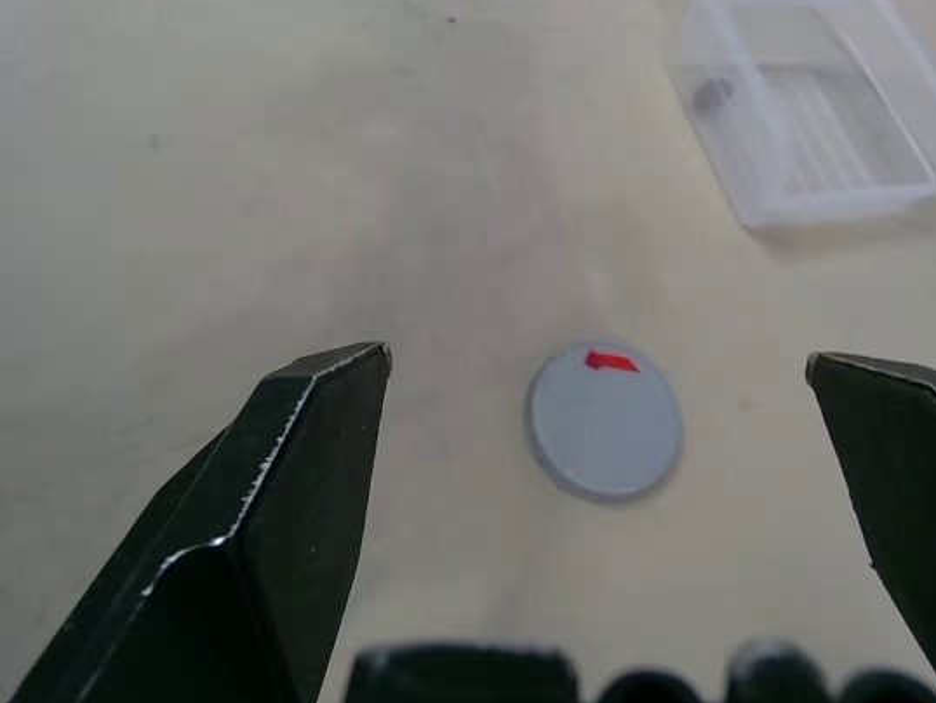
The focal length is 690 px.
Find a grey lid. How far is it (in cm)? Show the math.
Position in the image: (604, 413)
Endpoints: (561, 356), (646, 489)
Span in the image = √((646 - 561)² + (489 - 356)²) = 158 px
Real span ≈ 4.7 cm
Distance from the camera = focal length · real span / span in the image = 690 · 4.7 / 158 = 20.5 cm
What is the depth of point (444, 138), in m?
0.246
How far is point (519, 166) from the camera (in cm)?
25.0
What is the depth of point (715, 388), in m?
0.228
